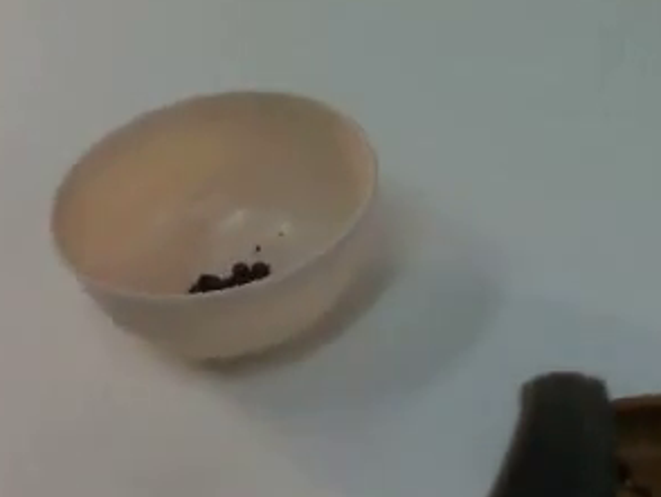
Measure the width of the bowl @ (x=221, y=181) from the image. A rough figure will do.

Around 14 cm

